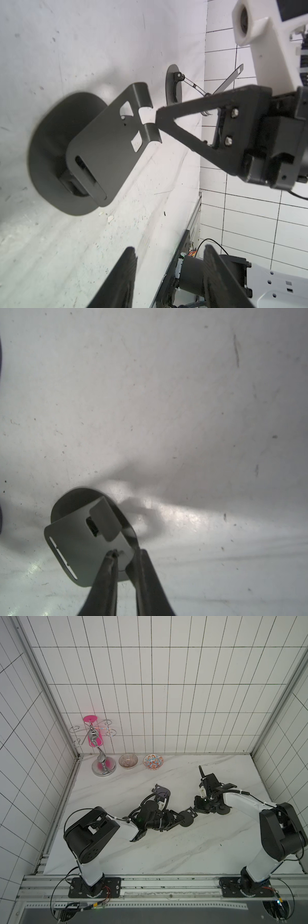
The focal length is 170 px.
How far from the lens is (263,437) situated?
0.100m

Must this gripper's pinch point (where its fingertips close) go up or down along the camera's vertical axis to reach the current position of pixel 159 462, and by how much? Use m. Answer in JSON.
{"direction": "up", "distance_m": 0.051}

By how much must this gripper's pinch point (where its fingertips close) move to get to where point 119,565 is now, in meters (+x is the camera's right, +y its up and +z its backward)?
(-0.009, -0.016, -0.022)

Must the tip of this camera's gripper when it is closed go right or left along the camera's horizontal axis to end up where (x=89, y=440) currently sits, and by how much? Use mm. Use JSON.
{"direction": "left", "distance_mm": 31}

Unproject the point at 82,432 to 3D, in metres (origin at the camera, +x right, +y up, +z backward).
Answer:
(-0.052, 0.020, -0.118)

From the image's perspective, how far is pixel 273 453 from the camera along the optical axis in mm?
101

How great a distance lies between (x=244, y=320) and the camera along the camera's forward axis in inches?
3.47

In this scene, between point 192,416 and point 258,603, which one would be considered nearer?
point 192,416

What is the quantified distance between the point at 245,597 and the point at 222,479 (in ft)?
0.262

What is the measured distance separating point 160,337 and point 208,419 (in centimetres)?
4.9

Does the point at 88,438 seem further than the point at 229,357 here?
Yes

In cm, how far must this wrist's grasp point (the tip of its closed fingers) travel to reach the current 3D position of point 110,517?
2.4

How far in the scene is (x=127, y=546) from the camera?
10.8 centimetres

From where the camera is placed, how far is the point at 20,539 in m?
0.170

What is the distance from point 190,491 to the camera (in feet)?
0.379

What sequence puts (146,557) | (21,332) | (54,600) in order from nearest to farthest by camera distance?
(146,557) < (21,332) < (54,600)

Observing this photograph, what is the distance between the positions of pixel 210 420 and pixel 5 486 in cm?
19.3

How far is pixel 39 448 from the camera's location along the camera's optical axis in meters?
0.130

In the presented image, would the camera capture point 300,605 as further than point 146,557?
Yes

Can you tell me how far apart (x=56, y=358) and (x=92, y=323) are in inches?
1.27

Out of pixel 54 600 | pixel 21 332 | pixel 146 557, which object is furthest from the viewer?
pixel 54 600

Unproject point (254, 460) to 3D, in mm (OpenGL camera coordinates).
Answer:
(53, 1, -104)

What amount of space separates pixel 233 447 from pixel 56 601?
9.27 inches

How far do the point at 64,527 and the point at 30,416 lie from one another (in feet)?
0.283

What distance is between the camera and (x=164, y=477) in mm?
116

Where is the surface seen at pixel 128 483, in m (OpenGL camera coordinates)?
(-0.019, -0.014, -0.122)

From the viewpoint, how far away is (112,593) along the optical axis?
0.070 metres
